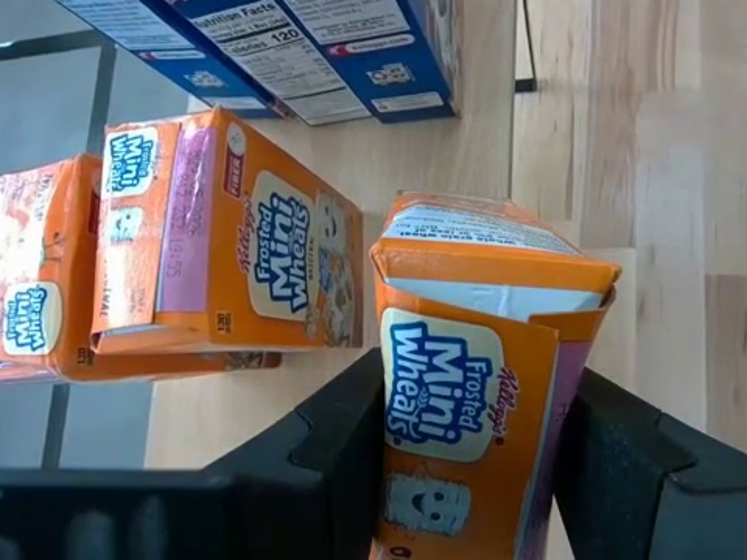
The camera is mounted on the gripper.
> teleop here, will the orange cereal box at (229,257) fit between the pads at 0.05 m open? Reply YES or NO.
NO
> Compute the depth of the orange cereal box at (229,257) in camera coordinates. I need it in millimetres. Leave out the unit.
150
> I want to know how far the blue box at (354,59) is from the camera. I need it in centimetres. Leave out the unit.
20.5
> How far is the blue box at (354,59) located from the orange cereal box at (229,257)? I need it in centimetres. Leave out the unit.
10.4
